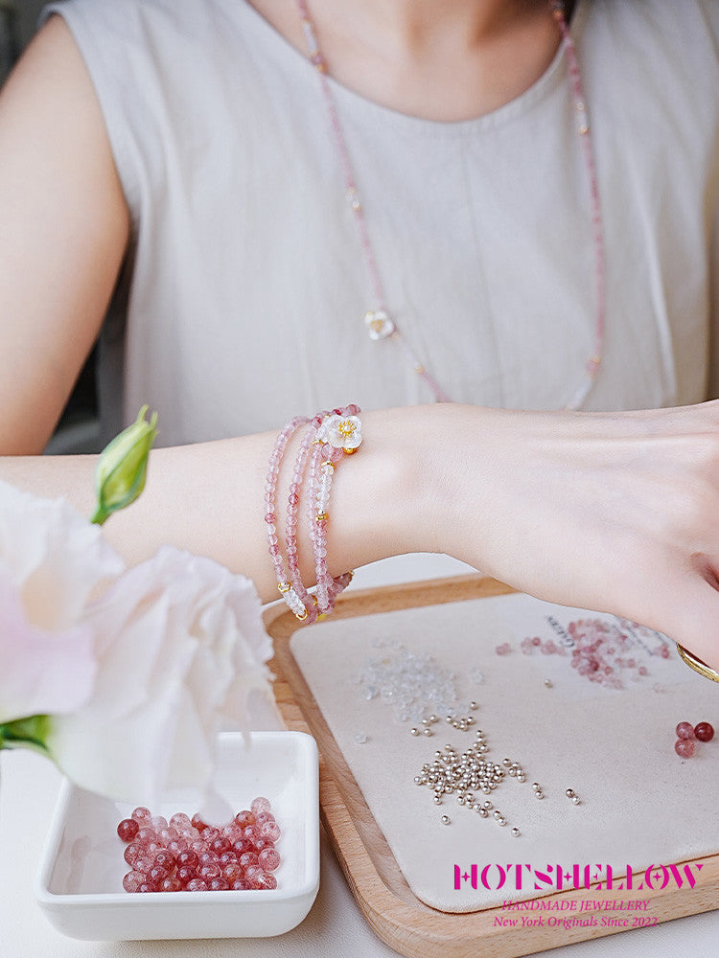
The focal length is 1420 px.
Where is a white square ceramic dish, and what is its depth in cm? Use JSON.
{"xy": [187, 914], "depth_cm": 40.5}
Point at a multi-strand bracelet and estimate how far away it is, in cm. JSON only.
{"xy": [320, 476], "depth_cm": 51.0}
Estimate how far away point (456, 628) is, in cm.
58.0
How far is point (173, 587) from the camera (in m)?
0.283
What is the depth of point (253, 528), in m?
0.513
